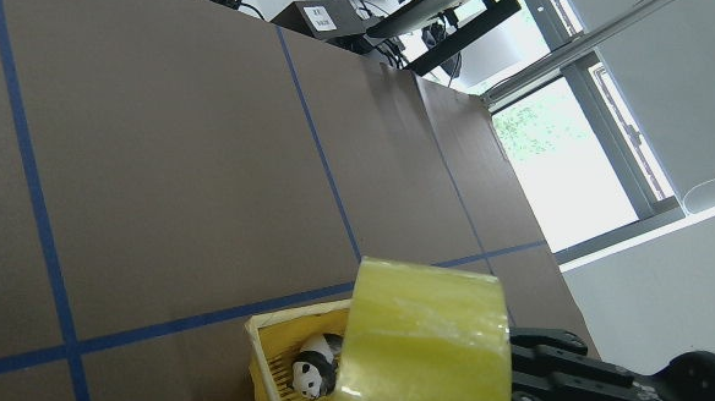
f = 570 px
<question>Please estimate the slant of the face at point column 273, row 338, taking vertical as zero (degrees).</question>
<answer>24 degrees.</answer>
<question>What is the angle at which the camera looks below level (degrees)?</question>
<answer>31 degrees.</answer>
